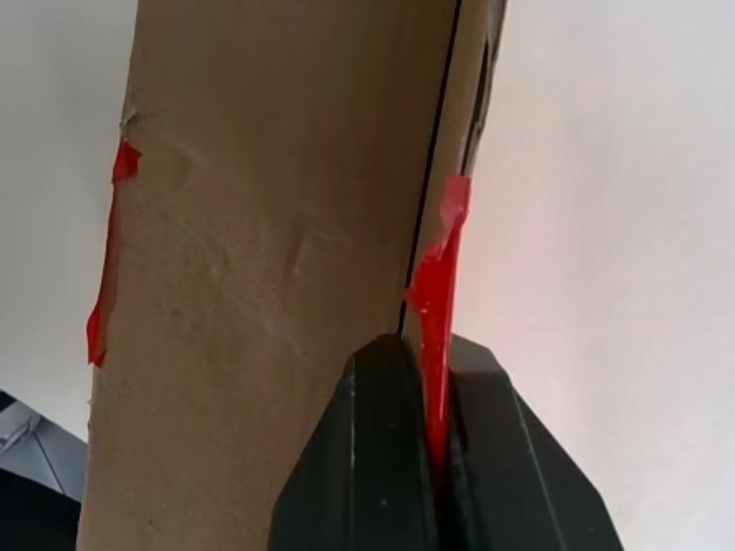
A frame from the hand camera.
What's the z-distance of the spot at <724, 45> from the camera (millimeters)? It's 204 millimeters away.
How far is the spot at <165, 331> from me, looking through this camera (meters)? Around 0.110 meters.
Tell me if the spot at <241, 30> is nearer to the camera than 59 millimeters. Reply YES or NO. NO
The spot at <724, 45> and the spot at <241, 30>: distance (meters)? Roughly 0.168 meters in a straight line.
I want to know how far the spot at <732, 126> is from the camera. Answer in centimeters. About 20.5 centimeters from the camera.
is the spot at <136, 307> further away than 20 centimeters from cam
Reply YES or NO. NO
